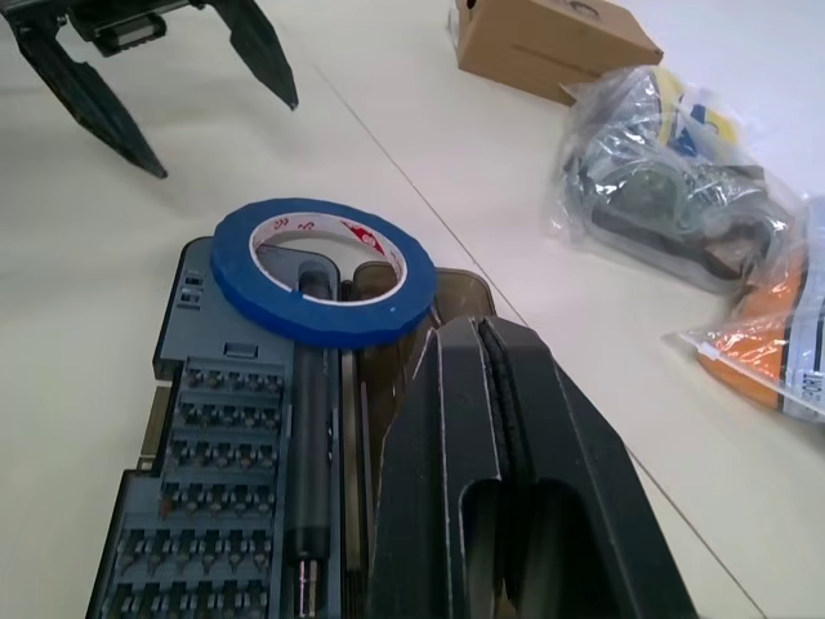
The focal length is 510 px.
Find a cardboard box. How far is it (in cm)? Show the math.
Position in the image: (534, 45)
Opposite edges: (456, 52), (661, 52)
Apparent size = 661 − 456 = 205 px
Real size ≈ 21.8 cm
Depth = focal length × real size ÷ apparent size = 510 × 21.8 ÷ 205 = 54.2 cm
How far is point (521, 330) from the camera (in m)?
0.079
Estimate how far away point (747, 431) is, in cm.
34.1
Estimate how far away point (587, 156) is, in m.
0.426
